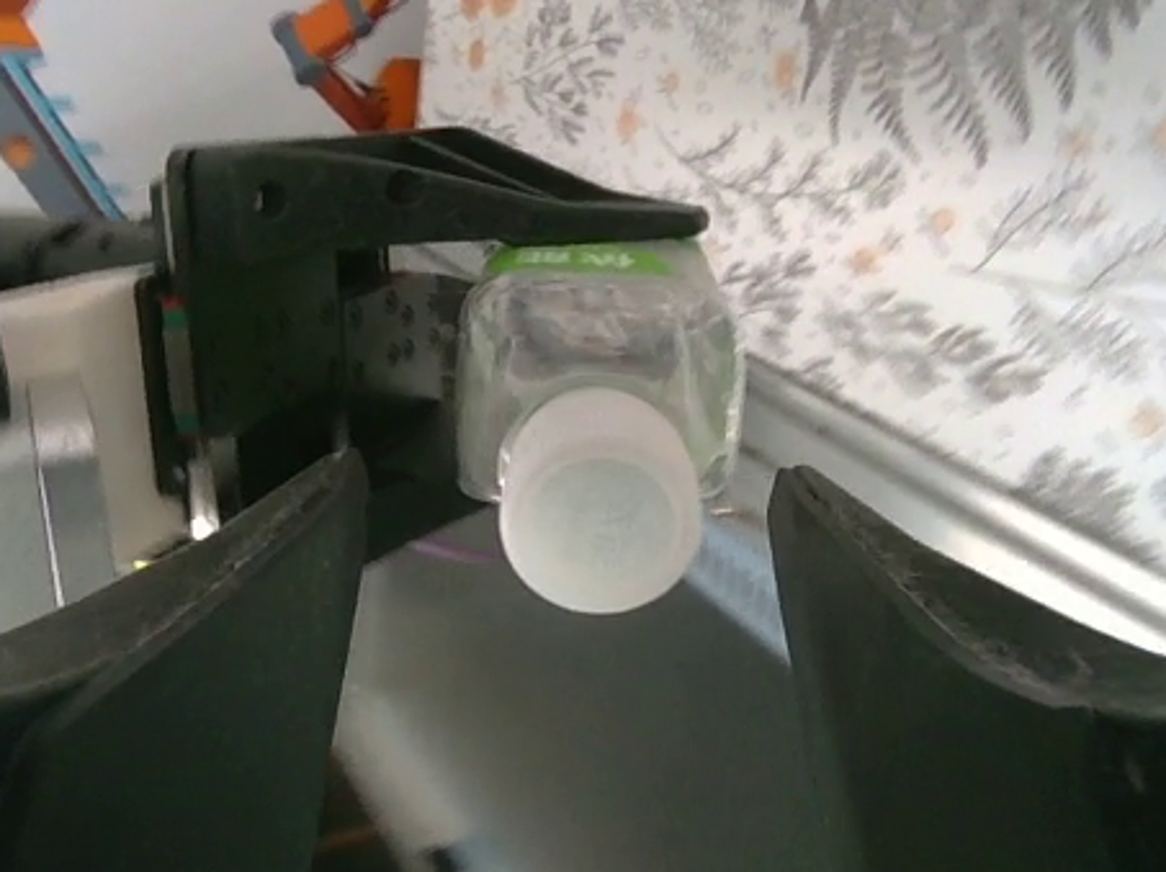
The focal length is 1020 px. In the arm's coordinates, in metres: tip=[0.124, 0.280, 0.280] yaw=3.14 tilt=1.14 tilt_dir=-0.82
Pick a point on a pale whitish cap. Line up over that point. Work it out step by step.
Pale whitish cap: pixel (601, 502)
Spot straight below the gripper: (611, 472)
Gap right in the image: about -0.002 m
Gap up in the image: about -0.005 m
Image right, in the arm's axes = (cos(yaw), sin(yaw)) = (cos(3.14), sin(3.14)) = (-1.000, 0.002)
Image up, in the arm's axes = (-sin(yaw), cos(yaw)) = (-0.002, -1.000)
Move = gap right * image right + gap up * image up = -0.002 * (-1.000, 0.002) + (-0.005) * (-0.002, -1.000) = (0.002, 0.005) m
Target = tip + move = (0.124, 0.280) + (0.002, 0.005) = (0.126, 0.285) m
Length of the move = sqrt(0.002^2 + 0.005^2) = 0.005 m
Lined up before the move (within 0.02 m)? 0.005 < 0.02, so yes
